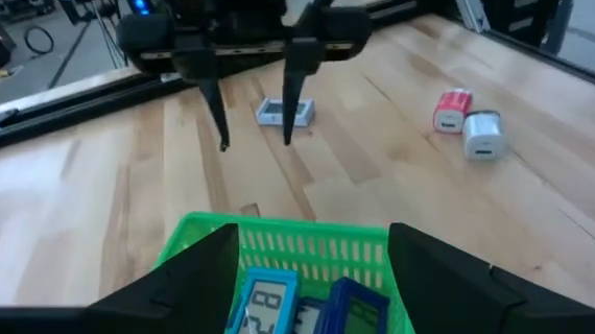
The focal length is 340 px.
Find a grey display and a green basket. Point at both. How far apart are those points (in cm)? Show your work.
Grey display: at (263, 308), depth ≈ 19.9 cm
Green basket: at (330, 252), depth ≈ 20.7 cm
Difference across the image ≈ 5.1 cm
Depth difference = 20.7 - 19.9 = 0.8 cm
Straight-line distance = sqrt(difference across the image^2 + depth difference^2) = sqrt(5.1^2 + 0.8^2) = 5.2 cm
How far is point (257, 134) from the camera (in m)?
0.386
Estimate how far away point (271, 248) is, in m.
0.221
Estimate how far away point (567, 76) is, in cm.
35.5
